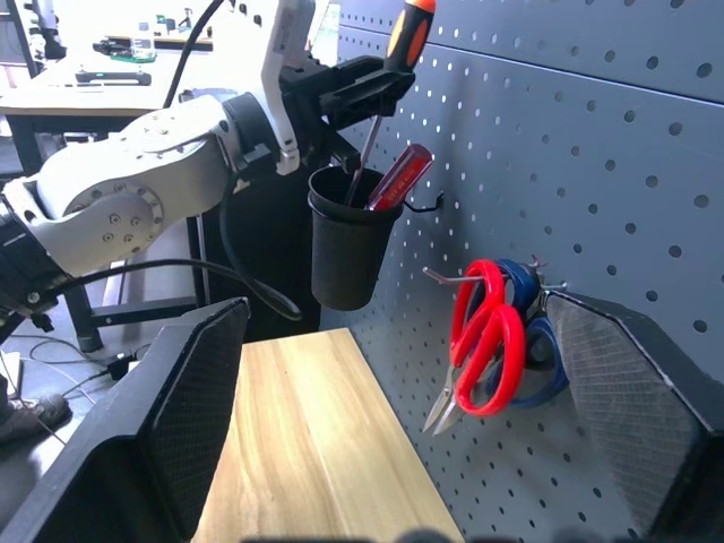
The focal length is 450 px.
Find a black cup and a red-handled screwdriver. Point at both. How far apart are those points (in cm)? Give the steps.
Black cup: pixel (345, 248), depth ~ 36.3 cm
Red-handled screwdriver: pixel (396, 179), depth ~ 33.3 cm
Gap across the image ~ 6.3 cm
Depth gap = 36.3 - 33.3 = 3.0 cm
Straight-line distance = sqrt(gap across the image**2 + depth gap**2) = sqrt(6.3**2 + 3.0**2) = 7.0 cm
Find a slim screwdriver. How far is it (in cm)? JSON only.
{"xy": [410, 36], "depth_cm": 29.5}
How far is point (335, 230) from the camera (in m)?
0.354
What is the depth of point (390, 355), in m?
0.510
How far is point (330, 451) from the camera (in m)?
0.463
